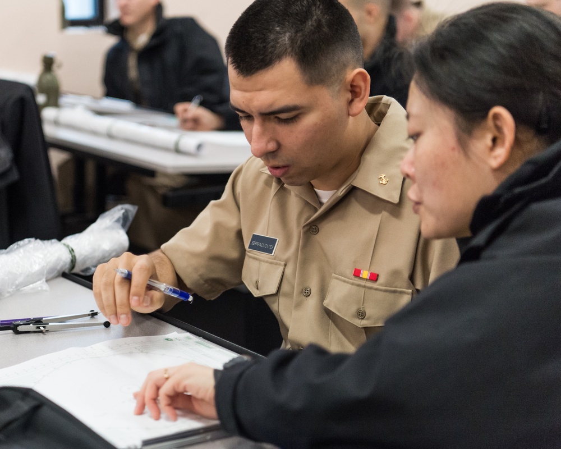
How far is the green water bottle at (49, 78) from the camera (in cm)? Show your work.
Edges: (45, 54), (49, 106)
Real size: about 24.0 cm
Size in pixels = sqrt((49 - 45)^2 + (106 - 54)^2) = 52 px
Focal length: about 650 px
Distance from the camera = focal length * real size / size in pixels = 650 * 24.0 / 52 = 300.0 cm
